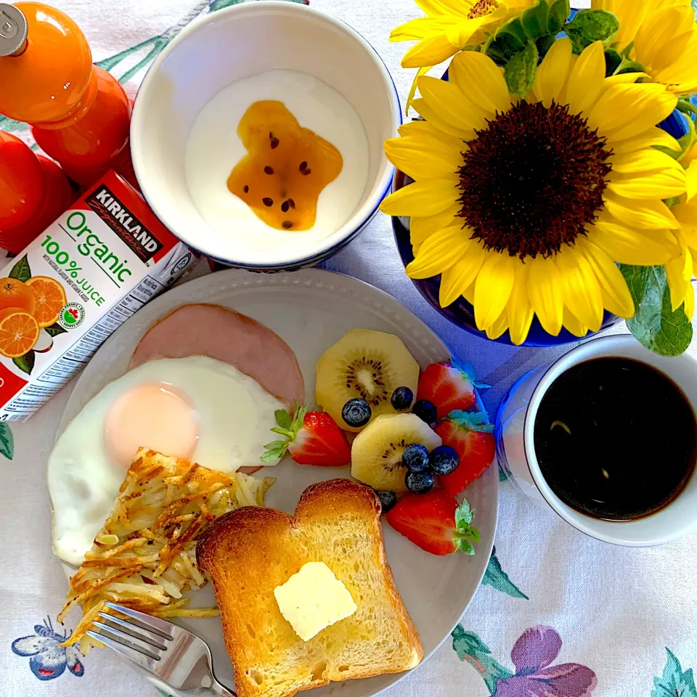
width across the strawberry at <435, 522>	3.3 centimeters
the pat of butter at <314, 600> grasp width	3.8 centimeters
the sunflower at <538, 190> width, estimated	11.5 centimeters
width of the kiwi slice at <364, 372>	5.7 centimeters
